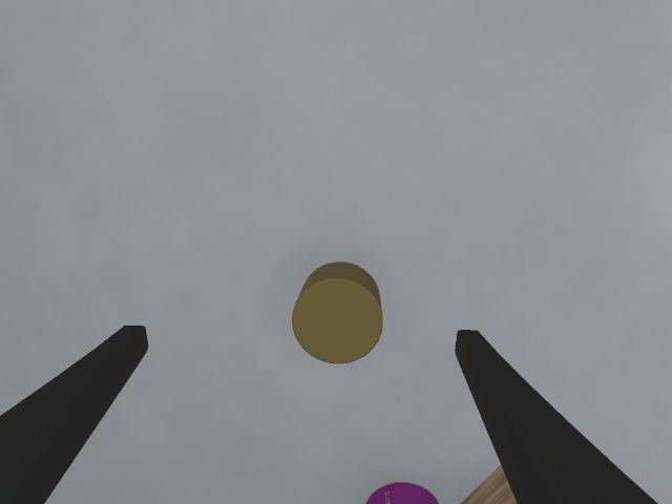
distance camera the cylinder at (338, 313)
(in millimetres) 225 millimetres
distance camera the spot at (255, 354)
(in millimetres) 274 millimetres
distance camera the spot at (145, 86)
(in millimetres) 240 millimetres
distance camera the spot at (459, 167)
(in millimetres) 239 millimetres
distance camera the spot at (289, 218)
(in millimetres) 252 millimetres
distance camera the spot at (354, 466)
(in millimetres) 289 millimetres
